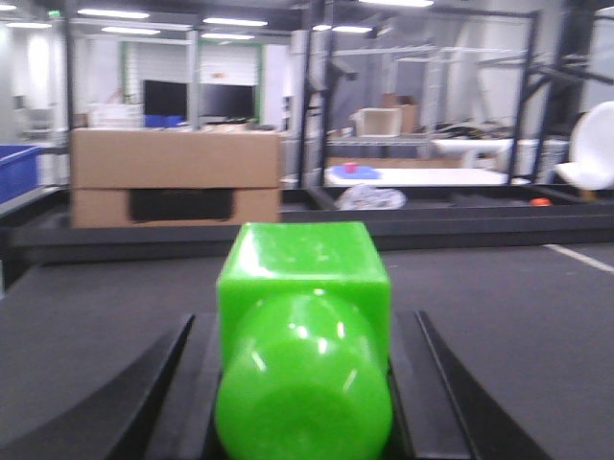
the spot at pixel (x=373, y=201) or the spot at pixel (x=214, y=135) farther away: the spot at pixel (x=373, y=201)
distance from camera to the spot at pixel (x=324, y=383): 0.080 m
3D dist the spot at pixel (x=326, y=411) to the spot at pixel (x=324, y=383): 0.005 m
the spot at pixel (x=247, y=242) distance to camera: 0.110 m
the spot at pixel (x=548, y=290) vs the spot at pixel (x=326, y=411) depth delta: 0.877 m
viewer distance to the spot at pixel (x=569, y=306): 0.893 m
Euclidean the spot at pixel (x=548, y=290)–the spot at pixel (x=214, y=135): 0.758 m
